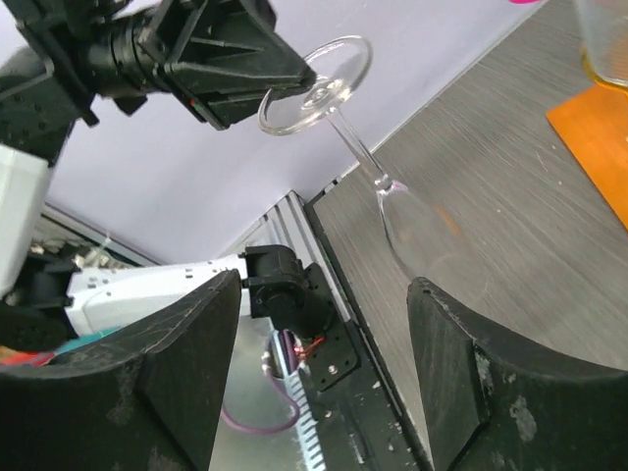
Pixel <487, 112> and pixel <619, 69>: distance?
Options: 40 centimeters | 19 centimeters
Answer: 40 centimeters
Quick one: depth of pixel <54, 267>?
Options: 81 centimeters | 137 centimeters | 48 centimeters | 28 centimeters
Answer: 48 centimeters
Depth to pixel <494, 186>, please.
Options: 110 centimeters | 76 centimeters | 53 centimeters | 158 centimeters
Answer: 53 centimeters
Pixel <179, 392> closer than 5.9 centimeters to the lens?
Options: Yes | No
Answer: No
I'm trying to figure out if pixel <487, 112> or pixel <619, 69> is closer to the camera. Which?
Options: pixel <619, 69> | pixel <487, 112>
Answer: pixel <619, 69>
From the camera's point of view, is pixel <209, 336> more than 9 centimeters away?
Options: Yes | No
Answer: Yes
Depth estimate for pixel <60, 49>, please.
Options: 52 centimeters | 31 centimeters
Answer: 31 centimeters
